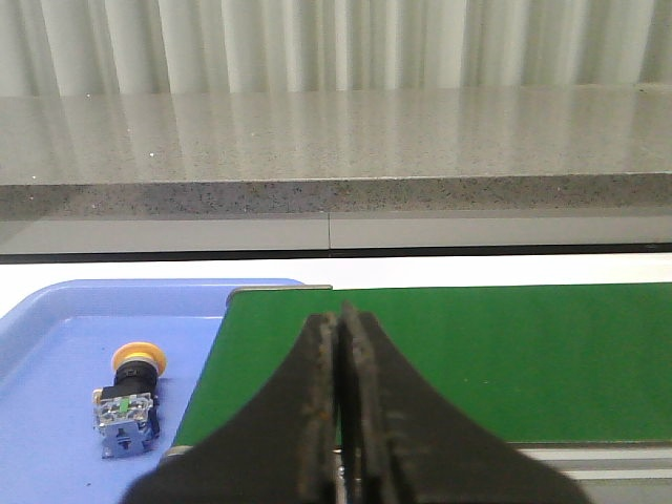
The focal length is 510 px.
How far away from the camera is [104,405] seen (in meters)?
0.336

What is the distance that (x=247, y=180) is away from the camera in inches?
22.01

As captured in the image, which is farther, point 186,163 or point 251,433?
point 186,163

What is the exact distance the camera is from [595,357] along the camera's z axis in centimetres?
30.8

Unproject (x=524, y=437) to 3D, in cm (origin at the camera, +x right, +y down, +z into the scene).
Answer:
(9.2, 10.2, 25.4)

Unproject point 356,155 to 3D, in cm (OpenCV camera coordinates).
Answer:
(2.4, -9.0, 63.4)

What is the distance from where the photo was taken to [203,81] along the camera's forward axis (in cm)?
105.7

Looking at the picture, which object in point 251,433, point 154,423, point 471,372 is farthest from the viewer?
point 154,423

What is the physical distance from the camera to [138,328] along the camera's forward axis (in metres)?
0.466

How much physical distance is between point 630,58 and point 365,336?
1.102 metres

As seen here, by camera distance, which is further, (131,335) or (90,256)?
(90,256)

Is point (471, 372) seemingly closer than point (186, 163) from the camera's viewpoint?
Yes

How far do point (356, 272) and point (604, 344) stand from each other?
0.280 m

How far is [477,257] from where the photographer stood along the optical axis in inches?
22.77

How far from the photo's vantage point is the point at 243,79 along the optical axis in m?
1.047

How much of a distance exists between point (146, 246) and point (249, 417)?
0.567 metres

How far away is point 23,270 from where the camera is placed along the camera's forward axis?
579 mm

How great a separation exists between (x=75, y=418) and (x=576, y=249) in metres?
0.523

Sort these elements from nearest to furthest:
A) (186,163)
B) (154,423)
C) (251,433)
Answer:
1. (251,433)
2. (154,423)
3. (186,163)

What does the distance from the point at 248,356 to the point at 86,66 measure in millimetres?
951

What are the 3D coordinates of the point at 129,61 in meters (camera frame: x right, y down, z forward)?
(-0.415, -0.335, 1.039)

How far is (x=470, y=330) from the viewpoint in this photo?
33.8 centimetres

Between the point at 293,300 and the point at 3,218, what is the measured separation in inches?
15.91
